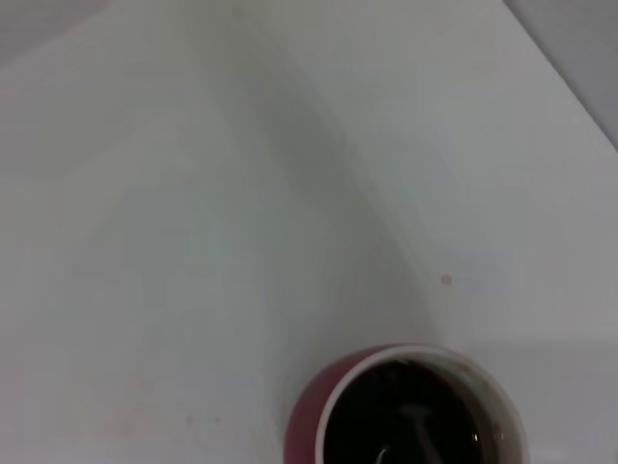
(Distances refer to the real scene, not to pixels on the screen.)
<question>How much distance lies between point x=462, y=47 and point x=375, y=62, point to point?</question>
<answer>approx 6.1 cm</answer>
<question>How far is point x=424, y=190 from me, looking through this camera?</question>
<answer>About 34.5 cm from the camera.</answer>
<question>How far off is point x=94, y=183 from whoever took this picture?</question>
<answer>Looks like 31.8 cm.</answer>
